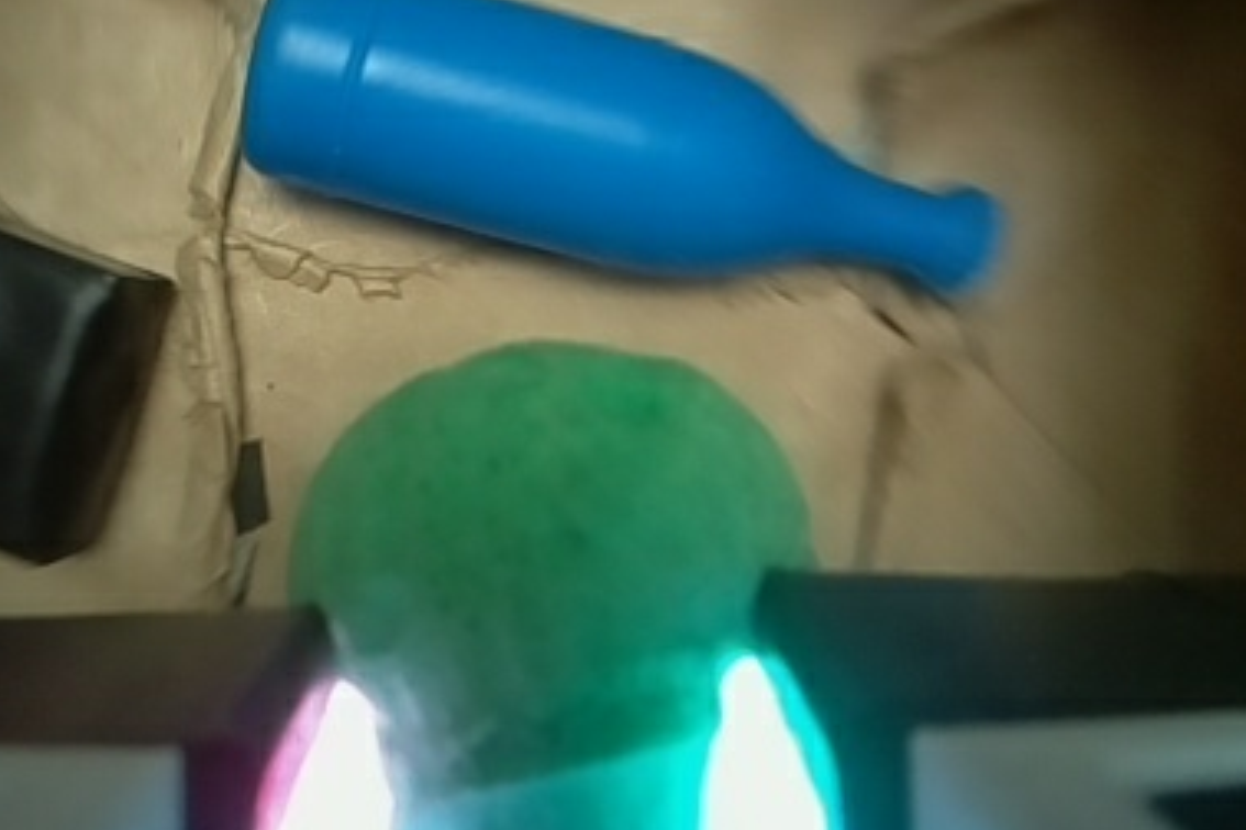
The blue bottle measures 3.2 cm across.
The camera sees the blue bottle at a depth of 14.7 cm.
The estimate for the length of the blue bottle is 11.5 cm.
